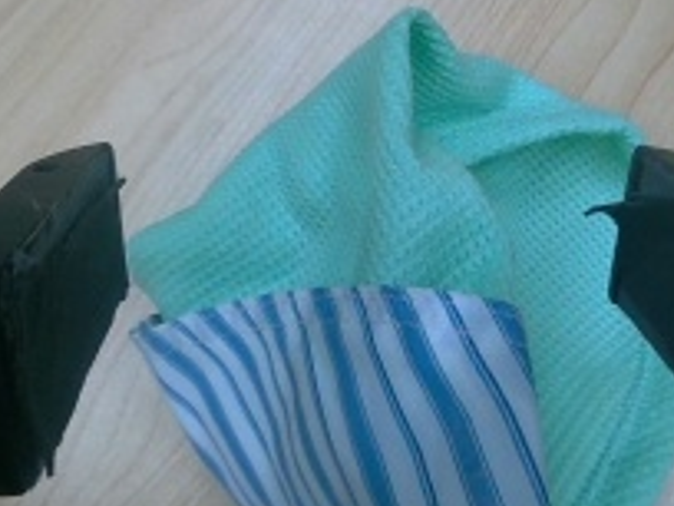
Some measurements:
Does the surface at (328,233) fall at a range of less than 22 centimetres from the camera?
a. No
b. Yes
b.

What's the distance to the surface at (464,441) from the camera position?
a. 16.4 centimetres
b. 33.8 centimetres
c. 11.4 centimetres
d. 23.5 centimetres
c.

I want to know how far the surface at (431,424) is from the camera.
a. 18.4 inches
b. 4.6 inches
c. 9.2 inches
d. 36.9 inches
b.

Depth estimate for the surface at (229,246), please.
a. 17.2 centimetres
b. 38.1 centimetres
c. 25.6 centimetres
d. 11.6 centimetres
a.

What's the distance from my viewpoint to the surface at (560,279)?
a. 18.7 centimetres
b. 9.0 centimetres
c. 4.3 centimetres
a.

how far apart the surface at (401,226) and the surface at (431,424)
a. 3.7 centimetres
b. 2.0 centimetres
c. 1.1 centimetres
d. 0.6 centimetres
a.

